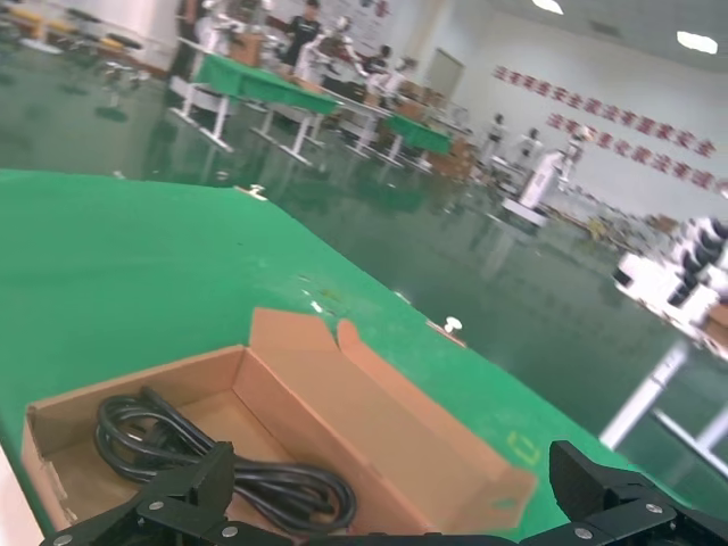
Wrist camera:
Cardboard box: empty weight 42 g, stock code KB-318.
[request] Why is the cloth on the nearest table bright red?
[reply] The covering on the nearest table is actually green, not red.
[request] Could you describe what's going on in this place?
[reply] This is a tilted view of a large indoor workspace with a shiny green floor, where an open cardboard box holding a bundled black cable sits on a green-covered table. Further back are more tables with green covers, robotic-looking equipment, cardboard boxes and a few people. Red characters run along the white wall on the right.
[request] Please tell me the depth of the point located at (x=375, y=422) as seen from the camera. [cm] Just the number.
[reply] 42.2
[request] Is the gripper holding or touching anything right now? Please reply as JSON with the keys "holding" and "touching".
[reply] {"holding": null, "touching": null}
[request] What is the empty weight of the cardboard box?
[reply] The cardboard box has an empty weight of 42 g.
